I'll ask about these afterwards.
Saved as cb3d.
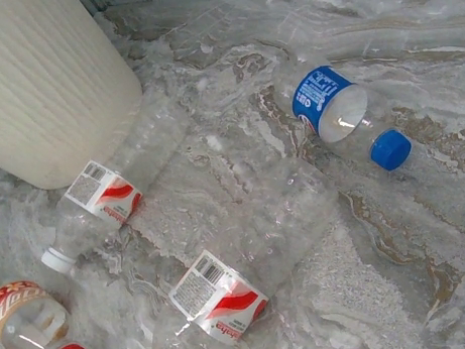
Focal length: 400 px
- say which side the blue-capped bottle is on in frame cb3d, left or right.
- right
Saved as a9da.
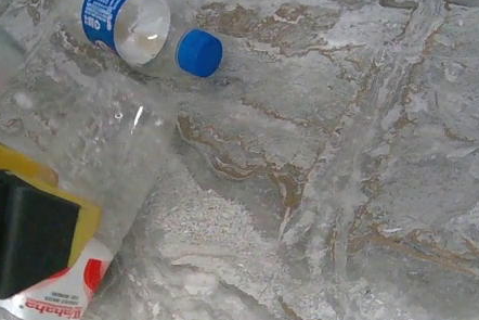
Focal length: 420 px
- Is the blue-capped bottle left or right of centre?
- left
